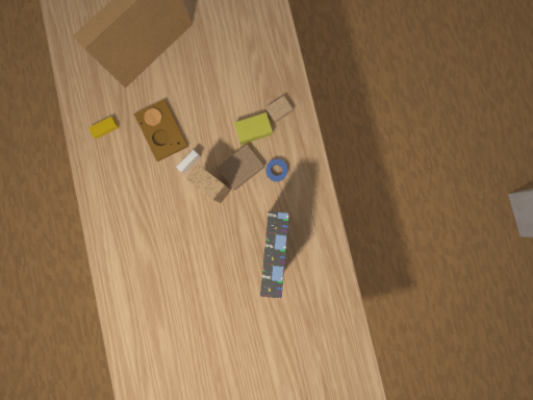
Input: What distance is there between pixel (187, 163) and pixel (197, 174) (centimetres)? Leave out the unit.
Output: 11.2
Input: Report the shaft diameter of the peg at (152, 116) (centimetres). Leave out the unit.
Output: 4.6
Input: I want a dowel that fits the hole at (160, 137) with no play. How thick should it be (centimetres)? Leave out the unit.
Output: 4.6
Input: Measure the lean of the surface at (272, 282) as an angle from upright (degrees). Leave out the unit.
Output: 90
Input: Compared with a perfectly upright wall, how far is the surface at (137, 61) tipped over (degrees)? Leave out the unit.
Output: 0
